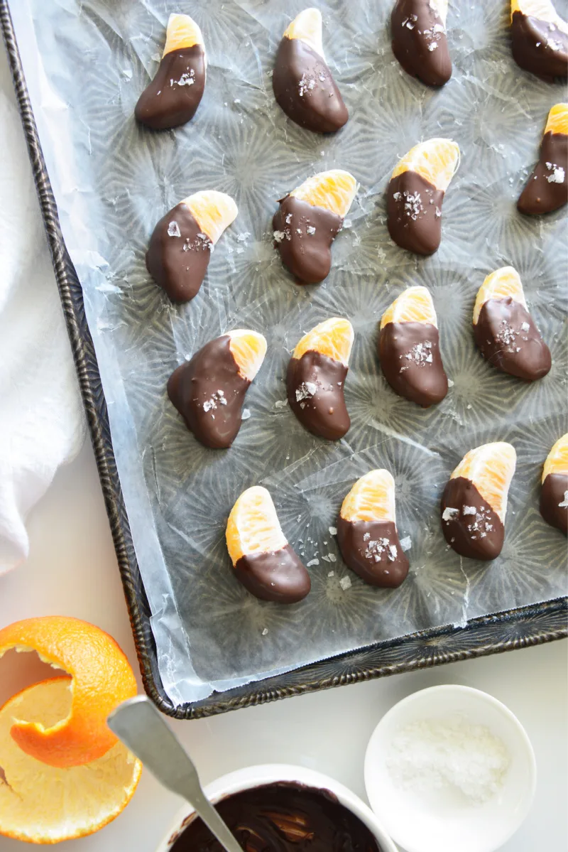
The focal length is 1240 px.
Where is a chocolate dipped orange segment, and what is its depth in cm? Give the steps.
Position in the image: (307, 77)
Edge pixels: (295, 18), (319, 132)
Size in the image = √((319 − 295)² + (132 − 18)²) = 116 px
Real size ≈ 4.6 cm
Depth = focal length × real size ÷ size in the image = 1240 × 4.6 ÷ 116 = 49.2 cm
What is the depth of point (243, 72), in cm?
49.6
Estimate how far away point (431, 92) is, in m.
0.51
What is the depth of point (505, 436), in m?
0.50
